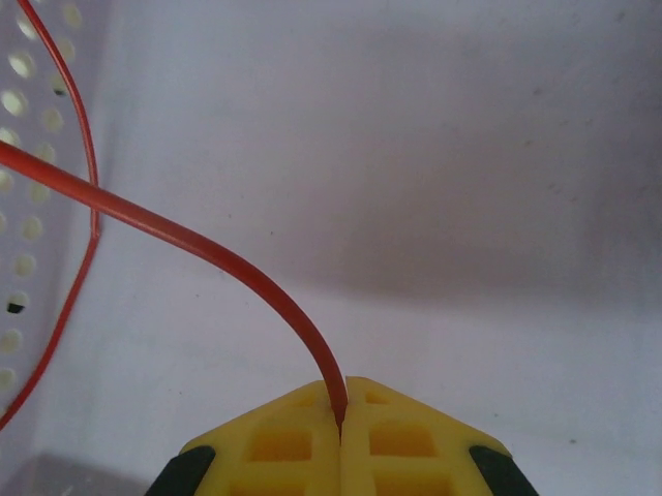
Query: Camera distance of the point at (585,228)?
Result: 5.6 inches.
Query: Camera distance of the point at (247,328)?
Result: 6.3 inches.
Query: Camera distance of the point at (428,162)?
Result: 6.1 inches.
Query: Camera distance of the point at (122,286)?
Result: 6.7 inches.
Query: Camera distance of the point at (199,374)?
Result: 6.3 inches.
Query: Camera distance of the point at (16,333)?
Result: 6.2 inches.
